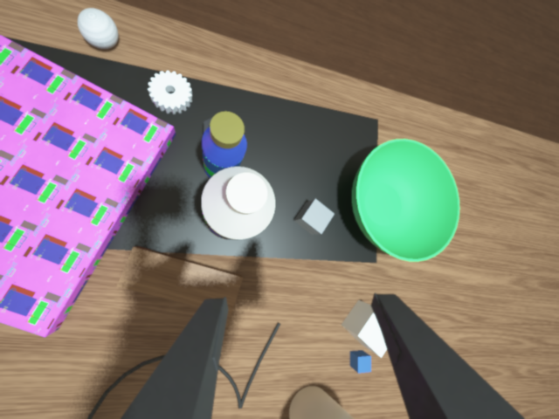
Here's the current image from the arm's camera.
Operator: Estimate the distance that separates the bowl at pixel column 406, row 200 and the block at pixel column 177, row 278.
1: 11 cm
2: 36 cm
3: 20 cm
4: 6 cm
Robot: 2
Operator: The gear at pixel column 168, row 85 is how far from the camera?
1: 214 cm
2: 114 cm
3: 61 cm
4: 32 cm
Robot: 4
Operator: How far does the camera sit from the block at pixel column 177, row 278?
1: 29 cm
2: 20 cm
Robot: 1
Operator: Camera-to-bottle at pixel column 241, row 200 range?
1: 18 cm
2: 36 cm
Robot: 1
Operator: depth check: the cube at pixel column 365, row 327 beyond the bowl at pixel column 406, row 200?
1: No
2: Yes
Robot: 1
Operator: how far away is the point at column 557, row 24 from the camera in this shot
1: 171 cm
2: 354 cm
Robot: 1
